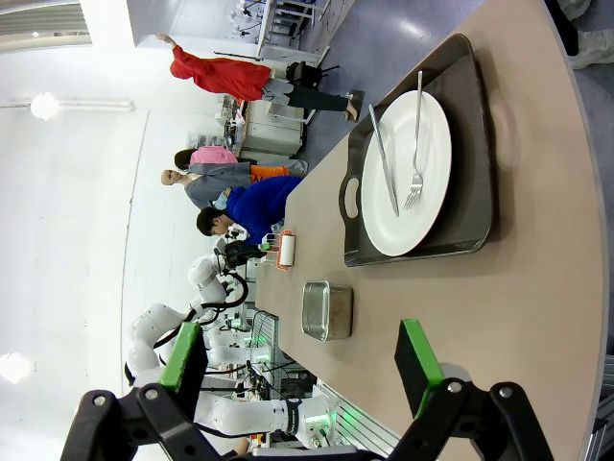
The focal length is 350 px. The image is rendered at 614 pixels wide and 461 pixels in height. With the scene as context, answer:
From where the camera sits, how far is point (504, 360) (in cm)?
31.0

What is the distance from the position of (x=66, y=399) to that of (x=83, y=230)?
101.52 inches

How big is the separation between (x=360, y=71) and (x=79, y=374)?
17.524 feet

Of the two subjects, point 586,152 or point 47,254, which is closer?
point 586,152

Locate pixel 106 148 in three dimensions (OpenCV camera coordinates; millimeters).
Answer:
(-3072, -1341, 4565)

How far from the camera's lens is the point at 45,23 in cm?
304.6

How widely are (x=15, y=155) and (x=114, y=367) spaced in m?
3.62

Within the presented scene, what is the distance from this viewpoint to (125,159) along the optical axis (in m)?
4.69

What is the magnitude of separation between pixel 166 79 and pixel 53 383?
4.80 metres

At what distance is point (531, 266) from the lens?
29.5 cm

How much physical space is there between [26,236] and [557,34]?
5743 millimetres

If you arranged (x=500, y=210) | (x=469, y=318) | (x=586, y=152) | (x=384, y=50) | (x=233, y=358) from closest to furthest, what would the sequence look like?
(x=586, y=152) < (x=500, y=210) < (x=469, y=318) < (x=233, y=358) < (x=384, y=50)

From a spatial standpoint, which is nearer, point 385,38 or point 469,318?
point 469,318

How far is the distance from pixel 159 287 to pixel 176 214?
3.628ft

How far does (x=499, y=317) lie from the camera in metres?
0.33

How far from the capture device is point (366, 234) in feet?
2.16

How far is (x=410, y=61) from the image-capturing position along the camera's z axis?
2120 millimetres

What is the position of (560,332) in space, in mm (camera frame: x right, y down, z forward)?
(229, 87, 248)

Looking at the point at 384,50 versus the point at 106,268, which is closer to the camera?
the point at 384,50

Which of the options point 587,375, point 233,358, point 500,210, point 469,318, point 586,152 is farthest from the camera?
point 233,358

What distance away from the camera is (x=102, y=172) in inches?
177.99

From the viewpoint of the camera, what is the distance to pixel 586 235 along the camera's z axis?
0.23 m

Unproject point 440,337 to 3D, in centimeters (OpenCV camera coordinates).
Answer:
(17.3, 13.2, 41.9)
